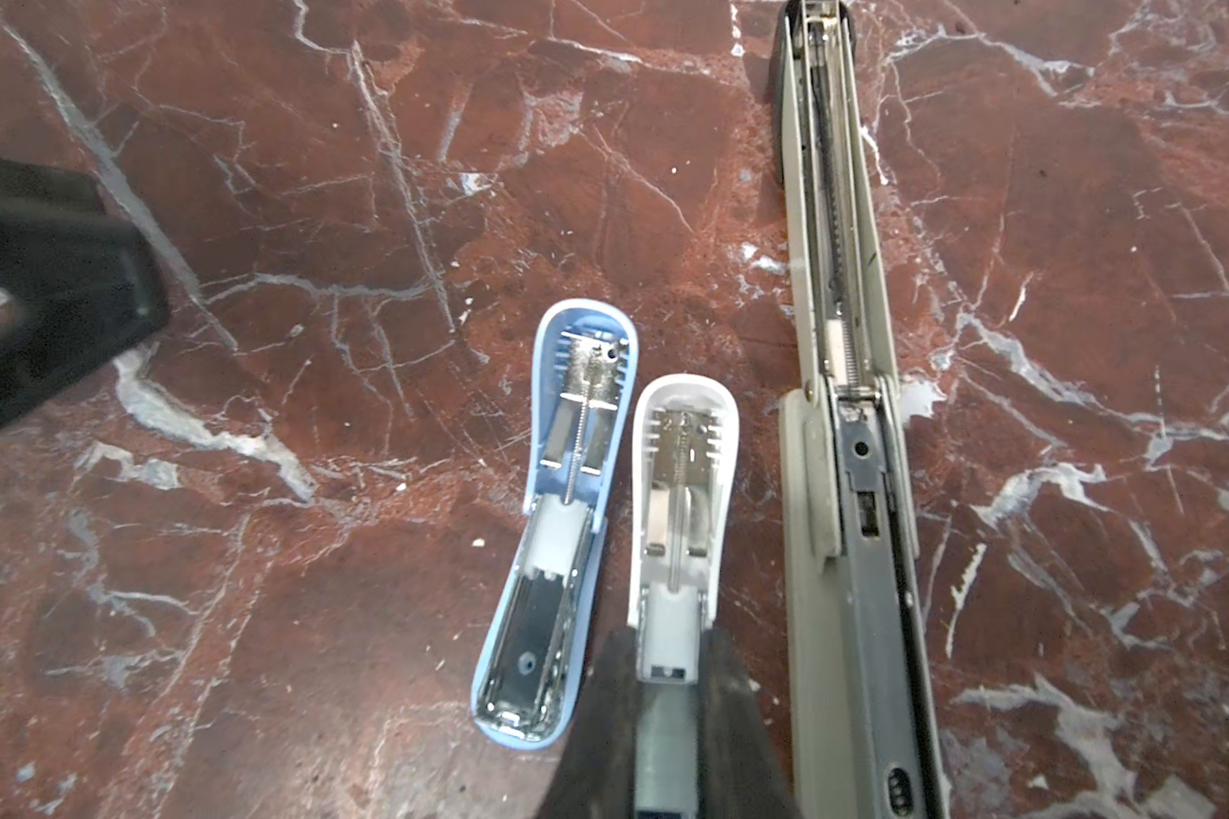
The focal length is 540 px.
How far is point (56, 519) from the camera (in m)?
0.17
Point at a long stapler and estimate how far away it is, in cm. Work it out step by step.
Location: (834, 236)
Opposite edges: (779, 417), (899, 403)
Size in the image = √((899 - 779)² + (417 - 403)²) = 121 px
Actual size ≈ 3.5 cm
Depth = focal length · actual size / size in the image = 540 · 3.5 / 121 = 15.6 cm
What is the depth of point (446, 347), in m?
0.19
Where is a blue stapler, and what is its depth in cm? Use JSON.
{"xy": [567, 459], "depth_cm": 15.1}
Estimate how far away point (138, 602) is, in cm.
16.2
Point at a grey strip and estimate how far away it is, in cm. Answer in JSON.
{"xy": [664, 739], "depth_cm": 8.7}
